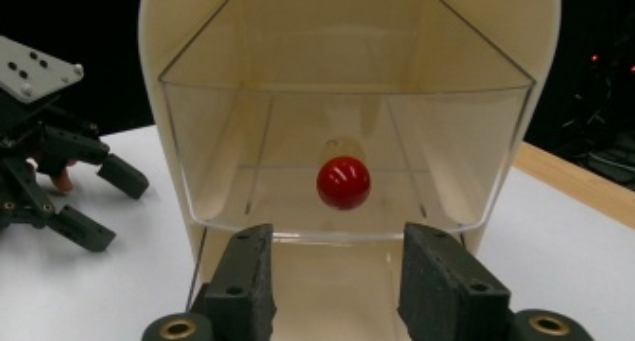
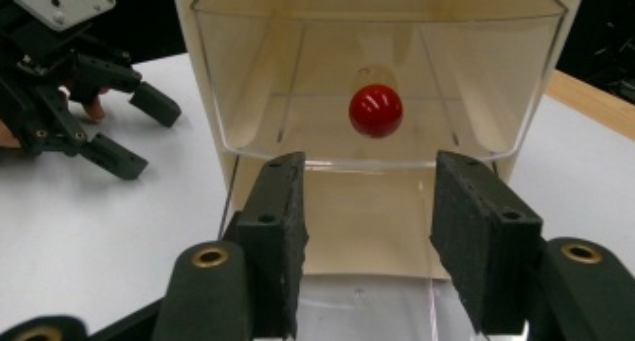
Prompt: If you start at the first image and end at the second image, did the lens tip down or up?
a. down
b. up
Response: a

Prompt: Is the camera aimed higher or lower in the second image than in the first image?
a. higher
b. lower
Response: b

